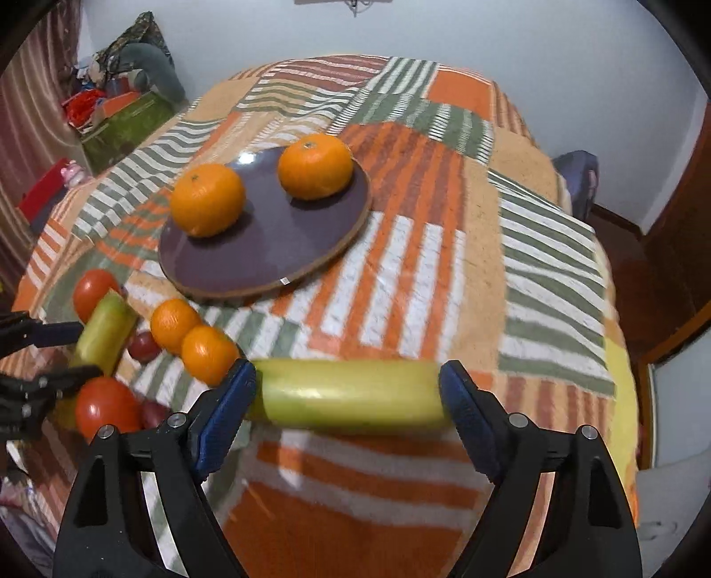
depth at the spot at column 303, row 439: 120 millimeters
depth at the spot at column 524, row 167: 299 millimeters
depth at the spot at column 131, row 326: 159 millimeters
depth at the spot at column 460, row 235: 196 millimeters
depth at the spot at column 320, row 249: 181 millimeters
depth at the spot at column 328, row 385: 117 millimeters
